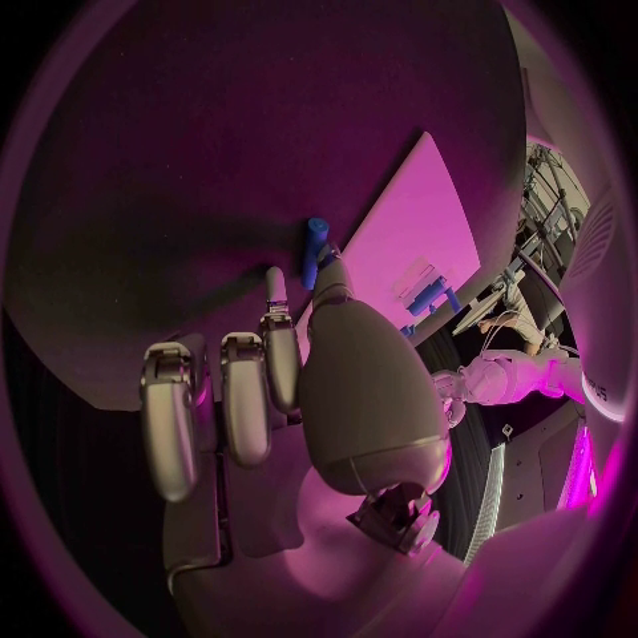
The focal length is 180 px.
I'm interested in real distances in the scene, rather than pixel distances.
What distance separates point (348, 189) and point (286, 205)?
4.2cm

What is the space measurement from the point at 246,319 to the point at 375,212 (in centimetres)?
14.0

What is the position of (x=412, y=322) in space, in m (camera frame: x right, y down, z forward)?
(0.227, 0.008, 0.375)

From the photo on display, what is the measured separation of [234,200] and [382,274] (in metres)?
0.157

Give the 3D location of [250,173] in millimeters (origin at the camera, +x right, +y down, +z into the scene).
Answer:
(-34, -62, 80)

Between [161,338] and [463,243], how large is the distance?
0.388 m

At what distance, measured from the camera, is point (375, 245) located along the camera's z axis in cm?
14.9

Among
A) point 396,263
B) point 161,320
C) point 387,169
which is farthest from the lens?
point 396,263

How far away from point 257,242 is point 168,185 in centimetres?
6.3

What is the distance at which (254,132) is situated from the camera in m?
0.066

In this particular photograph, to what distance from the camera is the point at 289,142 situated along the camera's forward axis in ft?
0.247

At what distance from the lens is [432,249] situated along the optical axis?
0.183 m

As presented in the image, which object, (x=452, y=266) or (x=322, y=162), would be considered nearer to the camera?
(x=322, y=162)

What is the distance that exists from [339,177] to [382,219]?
49 mm

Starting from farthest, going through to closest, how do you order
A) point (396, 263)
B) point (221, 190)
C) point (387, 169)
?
point (396, 263)
point (387, 169)
point (221, 190)

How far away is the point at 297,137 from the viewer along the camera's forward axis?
74 mm

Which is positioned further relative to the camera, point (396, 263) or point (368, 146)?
point (396, 263)

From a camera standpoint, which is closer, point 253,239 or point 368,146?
point 368,146

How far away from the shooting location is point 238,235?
0.105 m

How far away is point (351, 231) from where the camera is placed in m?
0.135

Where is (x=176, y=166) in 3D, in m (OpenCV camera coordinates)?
(-0.068, -0.059, 0.060)

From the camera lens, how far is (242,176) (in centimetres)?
7.9

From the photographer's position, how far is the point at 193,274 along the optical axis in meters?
0.110
